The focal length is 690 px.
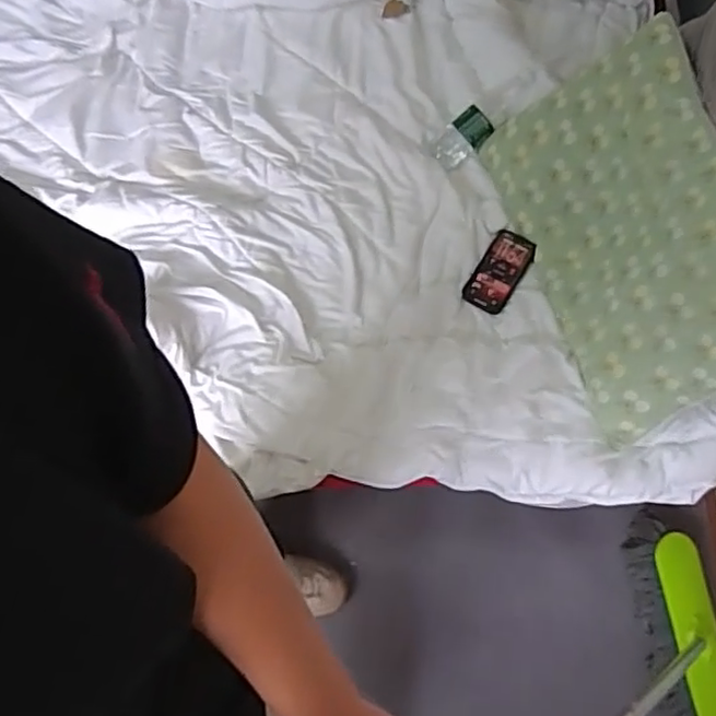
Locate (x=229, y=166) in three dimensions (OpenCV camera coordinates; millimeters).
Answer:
(-228, -355, 1300)

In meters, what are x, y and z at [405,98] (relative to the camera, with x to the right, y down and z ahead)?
(0.094, -0.503, 1.301)

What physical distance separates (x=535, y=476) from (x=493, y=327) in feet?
0.827

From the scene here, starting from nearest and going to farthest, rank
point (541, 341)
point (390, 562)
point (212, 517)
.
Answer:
point (212, 517) < point (541, 341) < point (390, 562)

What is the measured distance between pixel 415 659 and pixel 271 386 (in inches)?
23.03

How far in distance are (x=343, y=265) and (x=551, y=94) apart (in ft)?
1.518

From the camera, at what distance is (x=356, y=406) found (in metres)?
1.094

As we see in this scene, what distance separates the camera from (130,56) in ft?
4.705

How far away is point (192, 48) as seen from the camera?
143.0cm

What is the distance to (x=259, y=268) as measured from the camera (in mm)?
1203

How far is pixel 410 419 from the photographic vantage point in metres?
1.069

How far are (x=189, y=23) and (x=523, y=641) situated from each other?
1.382m

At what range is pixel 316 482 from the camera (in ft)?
3.642

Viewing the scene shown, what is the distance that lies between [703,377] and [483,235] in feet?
1.460

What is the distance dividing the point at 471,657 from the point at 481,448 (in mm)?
475

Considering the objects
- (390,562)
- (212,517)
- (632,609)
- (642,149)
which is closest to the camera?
(212,517)

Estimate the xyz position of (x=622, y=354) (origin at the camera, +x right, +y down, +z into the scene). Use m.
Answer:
(0.388, -0.004, 0.960)

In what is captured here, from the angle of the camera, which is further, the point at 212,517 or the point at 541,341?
the point at 541,341

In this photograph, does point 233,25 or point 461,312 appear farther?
point 233,25

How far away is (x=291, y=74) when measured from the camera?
1.352 metres

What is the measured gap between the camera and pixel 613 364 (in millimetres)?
973

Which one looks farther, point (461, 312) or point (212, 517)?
point (461, 312)

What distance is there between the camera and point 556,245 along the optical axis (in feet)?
3.636
